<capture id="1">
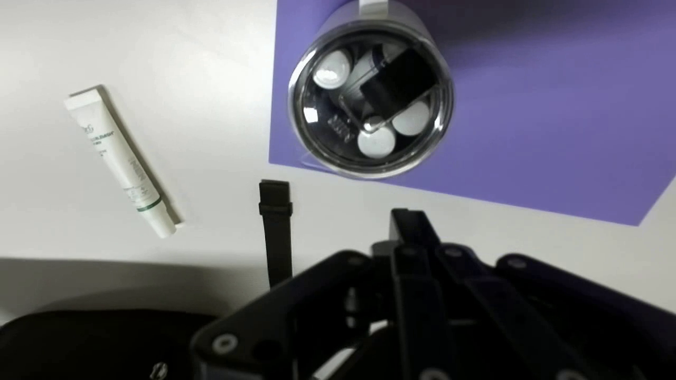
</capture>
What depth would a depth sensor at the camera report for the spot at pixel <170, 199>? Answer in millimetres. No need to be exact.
371 millimeters

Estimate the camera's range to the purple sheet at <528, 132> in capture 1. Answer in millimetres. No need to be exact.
302 millimeters

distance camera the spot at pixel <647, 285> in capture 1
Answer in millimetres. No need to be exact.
381 millimeters

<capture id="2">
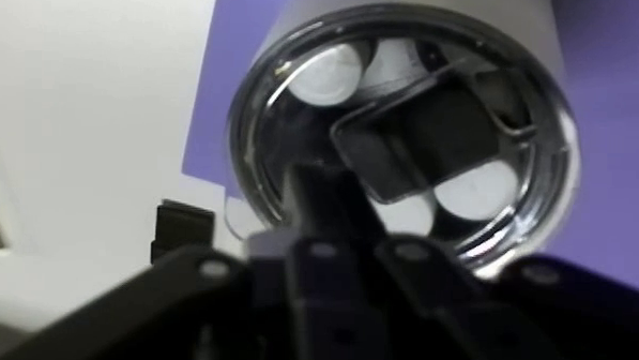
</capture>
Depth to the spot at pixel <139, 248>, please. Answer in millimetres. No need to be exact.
375 millimeters

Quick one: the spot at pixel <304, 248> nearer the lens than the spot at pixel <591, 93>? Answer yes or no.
yes

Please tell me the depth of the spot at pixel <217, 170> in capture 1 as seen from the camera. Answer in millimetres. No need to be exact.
348 millimeters

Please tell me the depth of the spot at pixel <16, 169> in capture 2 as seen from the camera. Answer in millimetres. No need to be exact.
361 millimeters

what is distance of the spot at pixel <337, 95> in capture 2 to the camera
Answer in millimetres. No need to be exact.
205 millimeters

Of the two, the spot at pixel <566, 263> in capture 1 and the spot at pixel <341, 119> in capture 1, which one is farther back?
the spot at pixel <566, 263> in capture 1

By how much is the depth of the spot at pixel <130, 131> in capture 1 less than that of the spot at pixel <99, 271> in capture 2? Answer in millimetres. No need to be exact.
56 millimeters

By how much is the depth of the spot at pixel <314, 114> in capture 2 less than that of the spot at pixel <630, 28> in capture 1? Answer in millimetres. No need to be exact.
48 millimeters

